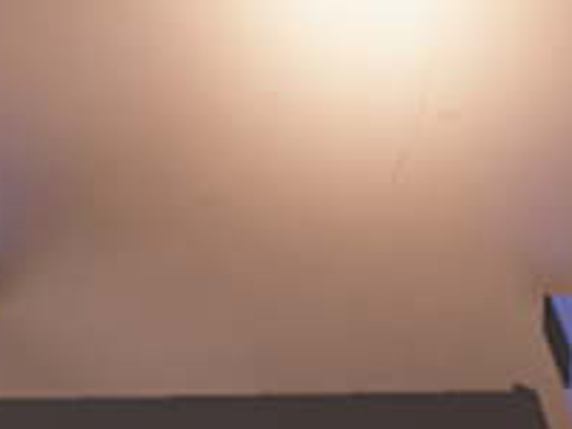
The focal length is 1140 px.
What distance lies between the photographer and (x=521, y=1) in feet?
0.545

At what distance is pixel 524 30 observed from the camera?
168 millimetres

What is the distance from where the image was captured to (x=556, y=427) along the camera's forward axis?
19.3 cm

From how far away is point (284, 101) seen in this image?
173 mm

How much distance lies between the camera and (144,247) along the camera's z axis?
7.22 inches
